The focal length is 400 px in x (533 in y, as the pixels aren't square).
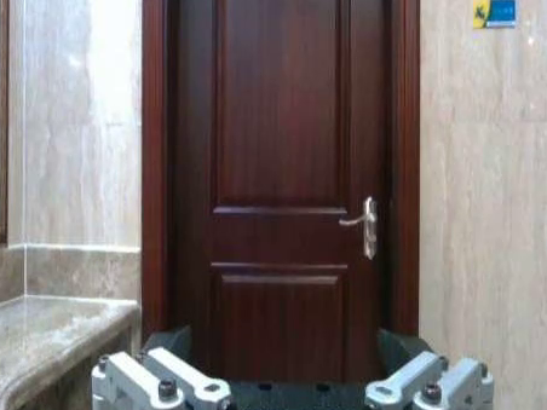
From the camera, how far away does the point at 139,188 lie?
3.956 ft

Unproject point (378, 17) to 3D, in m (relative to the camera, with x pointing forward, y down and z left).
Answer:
(1.291, -0.462, -0.344)

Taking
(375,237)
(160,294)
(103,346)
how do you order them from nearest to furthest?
(103,346) < (160,294) < (375,237)

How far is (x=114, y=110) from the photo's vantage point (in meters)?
1.217

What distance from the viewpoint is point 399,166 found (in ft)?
3.841

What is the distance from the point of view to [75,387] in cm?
87.1

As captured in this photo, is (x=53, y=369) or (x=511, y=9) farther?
(x=511, y=9)

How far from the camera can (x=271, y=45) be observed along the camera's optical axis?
4.272 feet

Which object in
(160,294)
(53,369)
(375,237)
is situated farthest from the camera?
(375,237)

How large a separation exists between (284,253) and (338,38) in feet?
1.839

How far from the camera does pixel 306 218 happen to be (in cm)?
128.6

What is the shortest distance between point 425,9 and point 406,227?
503mm

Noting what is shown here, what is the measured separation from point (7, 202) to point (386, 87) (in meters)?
1.181

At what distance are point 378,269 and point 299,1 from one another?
0.709 m

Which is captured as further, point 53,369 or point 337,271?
point 337,271

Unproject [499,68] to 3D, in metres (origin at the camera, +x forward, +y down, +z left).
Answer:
(1.183, -0.308, -0.678)

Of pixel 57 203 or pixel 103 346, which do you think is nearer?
pixel 103 346

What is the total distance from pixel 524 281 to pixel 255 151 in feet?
2.844

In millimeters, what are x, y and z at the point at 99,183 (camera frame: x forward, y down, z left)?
(1210, -51, 542)

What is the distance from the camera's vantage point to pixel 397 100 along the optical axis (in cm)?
118.6

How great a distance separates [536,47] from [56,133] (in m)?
1.486

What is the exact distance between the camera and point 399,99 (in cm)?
117.9

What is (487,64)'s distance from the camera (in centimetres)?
118.4
